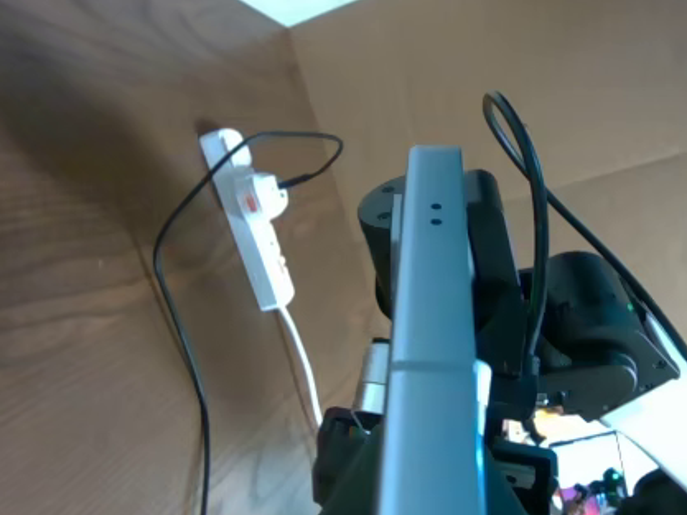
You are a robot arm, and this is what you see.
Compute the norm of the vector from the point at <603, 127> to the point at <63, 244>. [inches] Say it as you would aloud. Thirty-one inches.
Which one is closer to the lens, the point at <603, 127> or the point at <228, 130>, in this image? The point at <228, 130>.
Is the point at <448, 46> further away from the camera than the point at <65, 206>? Yes.
